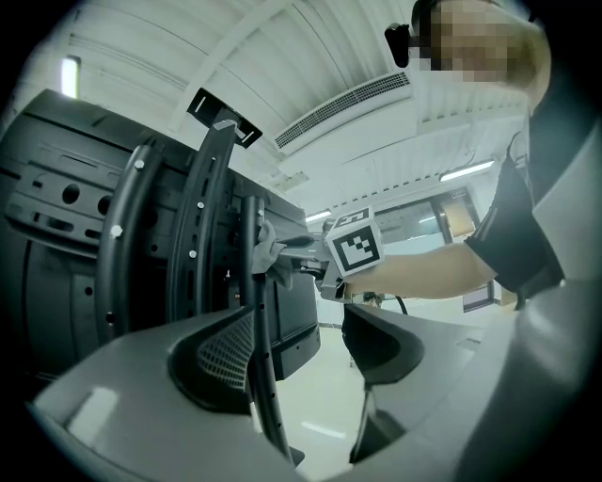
Checking: how far is the point at 312,141 from my camera right now?
=> 133 centimeters
How far is the point at 322,279 from where the picture was taken?
=> 24 centimeters
Let me check the distance from the point at 308,200 to the point at 322,279.
=> 305 centimeters
Seen from the camera, which is farther off, the point at 404,166 or the point at 308,200?
=> the point at 308,200
What's the distance between the point at 404,166 and the point at 229,170?
=> 291 centimeters
